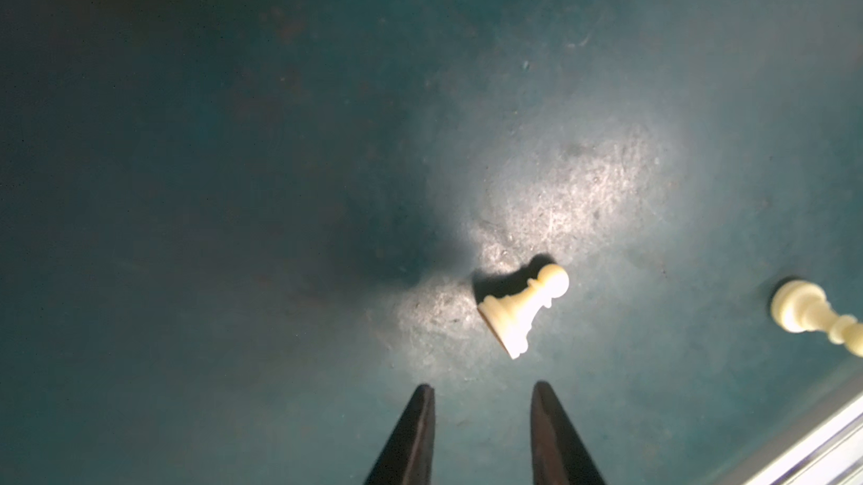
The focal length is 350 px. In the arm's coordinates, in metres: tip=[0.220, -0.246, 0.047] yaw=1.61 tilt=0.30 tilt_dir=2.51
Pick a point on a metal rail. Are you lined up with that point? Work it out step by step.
Metal rail: at (855, 424)
Spot straight below the gripper: (463, 333)
Gap right in the picture ≈ 0.202 m
Gap up in the picture ≈ -0.072 m
Picture right, in the arm's axes = (cos(yaw), sin(yaw)) = (cos(1.61), sin(1.61)) = (-0.039, 0.999)
Picture up, in the arm's axes = (-sin(yaw), cos(yaw)) = (-0.999, -0.039)
Move = gap right · picture right + gap up · picture up = 0.202 · (-0.039, 0.999) + (-0.072) · (-0.999, -0.039) = (0.064, 0.205) m
Target = tip + move = (0.220, -0.246) + (0.064, 0.205) = (0.284, -0.041) m
Distance to move = √(0.064² + 0.205²) = 0.215 m
Lined up (within 0.02 m)? 0.215 ≥ 0.02, so no
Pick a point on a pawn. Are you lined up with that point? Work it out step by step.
Pawn: at (525, 309)
Spot straight below the gripper: (463, 333)
Gap right in the picture ≈ 0.021 m
Gap up in the picture ≈ 0.011 m
Picture right, in the arm's axes = (cos(yaw), sin(yaw)) = (cos(1.61), sin(1.61)) = (-0.039, 0.999)
Picture up, in the arm's axes = (-sin(yaw), cos(yaw)) = (-0.999, -0.039)
Move = gap right · picture right + gap up · picture up = 0.021 · (-0.039, 0.999) + 0.011 · (-0.999, -0.039) = (-0.012, 0.021) m
Target = tip + move = (0.220, -0.246) + (-0.012, 0.021) = (0.208, -0.225) m
Distance to move = √((-0.012)² + 0.021²) = 0.024 m
Lined up (within 0.02 m)? 0.024 ≥ 0.02, so no
